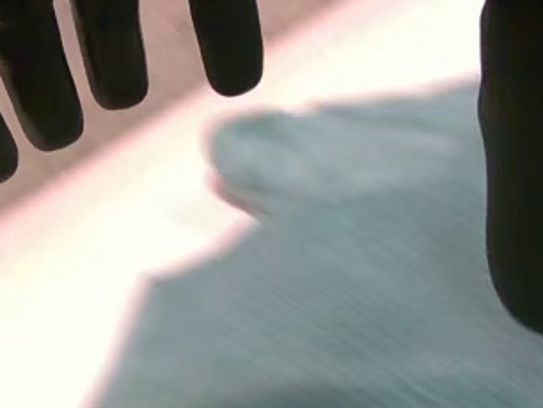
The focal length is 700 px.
Input: Is it more than 0.6 meters from the camera to the spot at (157, 110)?
a: Yes
b: No
Output: a: Yes
Input: Is it more than 0.37 meters from the camera to the spot at (141, 219)?
a: Yes
b: No
Output: a: Yes
Input: Is it more than 0.3 meters from the camera to the spot at (201, 197)?
a: No
b: Yes
Output: b: Yes
